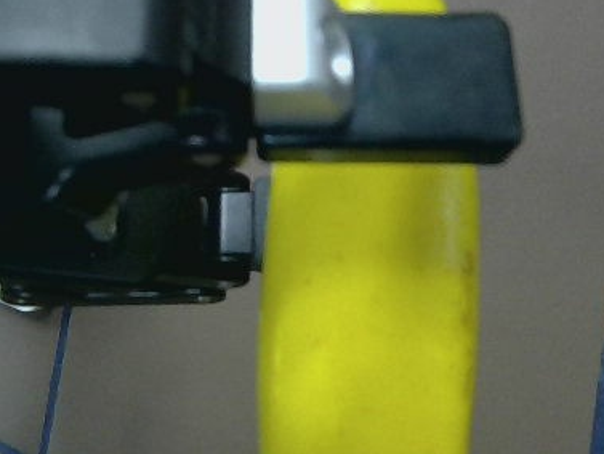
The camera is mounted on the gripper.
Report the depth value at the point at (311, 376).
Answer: 12.6 cm
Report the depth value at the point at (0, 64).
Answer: 8.2 cm
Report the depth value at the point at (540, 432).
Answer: 35.9 cm
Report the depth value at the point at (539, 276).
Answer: 36.5 cm
